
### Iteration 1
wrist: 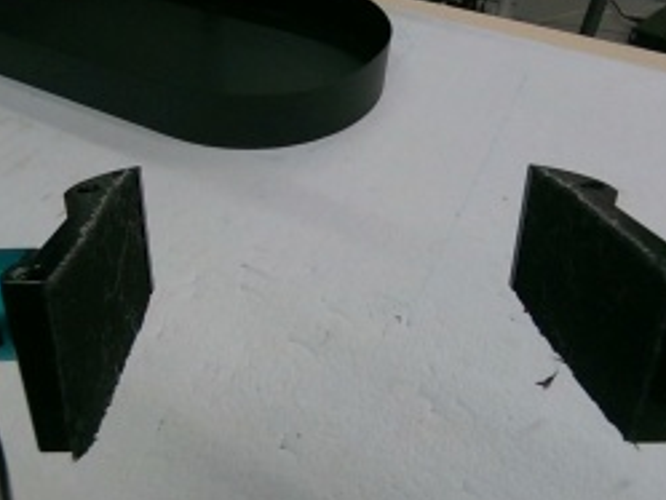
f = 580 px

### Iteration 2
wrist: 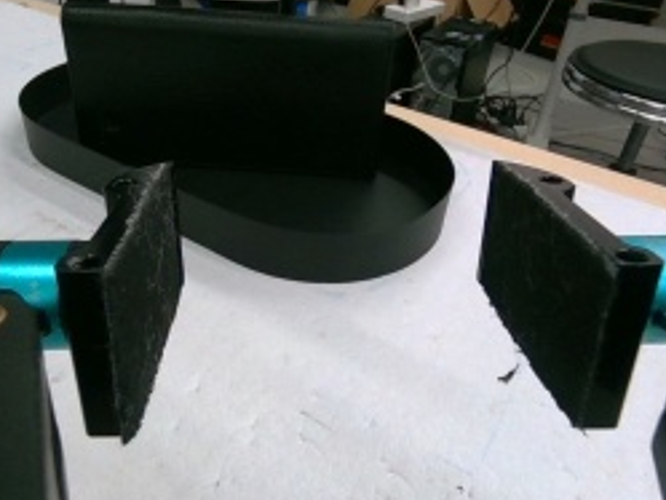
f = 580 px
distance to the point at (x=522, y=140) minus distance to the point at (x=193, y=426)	1712 millimetres
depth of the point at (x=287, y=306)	272 millimetres
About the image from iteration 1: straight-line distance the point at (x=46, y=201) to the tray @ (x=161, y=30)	174 millimetres
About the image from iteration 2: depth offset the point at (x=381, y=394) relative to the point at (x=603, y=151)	-1722 millimetres
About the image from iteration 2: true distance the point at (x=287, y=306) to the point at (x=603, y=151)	1941 millimetres
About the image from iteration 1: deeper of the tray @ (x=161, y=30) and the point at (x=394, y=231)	The tray @ (x=161, y=30)
